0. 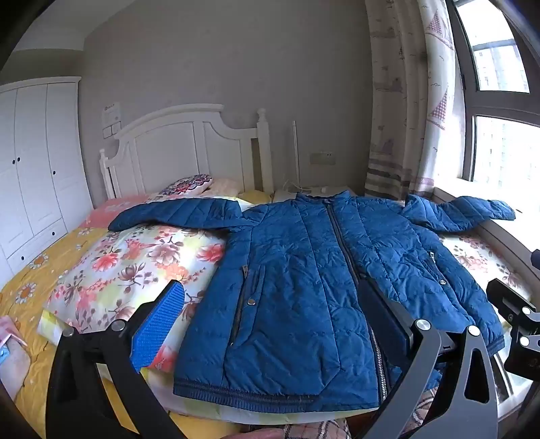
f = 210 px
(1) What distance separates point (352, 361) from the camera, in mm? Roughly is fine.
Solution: 195
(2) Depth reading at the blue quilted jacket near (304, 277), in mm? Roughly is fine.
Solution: 351
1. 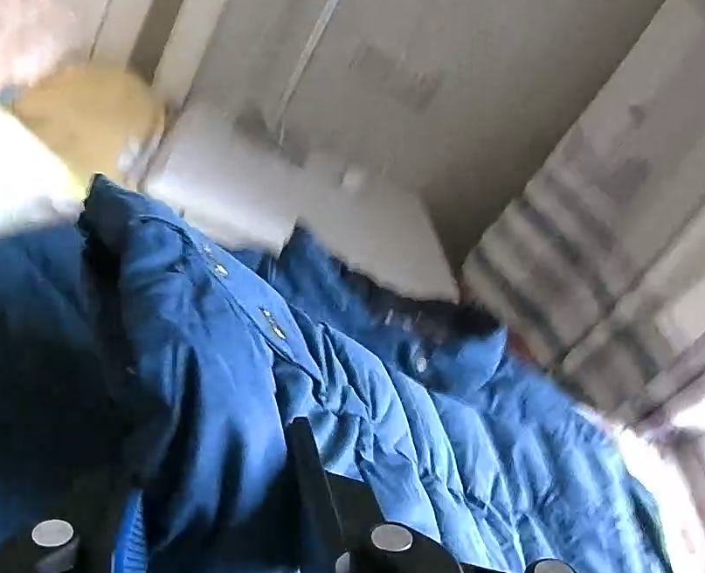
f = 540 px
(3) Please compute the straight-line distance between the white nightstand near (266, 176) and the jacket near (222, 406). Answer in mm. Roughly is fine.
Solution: 775
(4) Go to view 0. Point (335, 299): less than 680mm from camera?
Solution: yes
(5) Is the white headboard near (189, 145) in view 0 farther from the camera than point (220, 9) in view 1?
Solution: yes
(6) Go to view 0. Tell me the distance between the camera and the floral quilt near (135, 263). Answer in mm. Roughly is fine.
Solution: 382
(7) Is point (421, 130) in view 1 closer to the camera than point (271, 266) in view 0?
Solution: no
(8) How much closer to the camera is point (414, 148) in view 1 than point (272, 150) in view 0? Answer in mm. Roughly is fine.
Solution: 244
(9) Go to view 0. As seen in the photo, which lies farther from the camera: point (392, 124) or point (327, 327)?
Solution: point (392, 124)
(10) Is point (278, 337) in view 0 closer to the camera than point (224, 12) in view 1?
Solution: yes
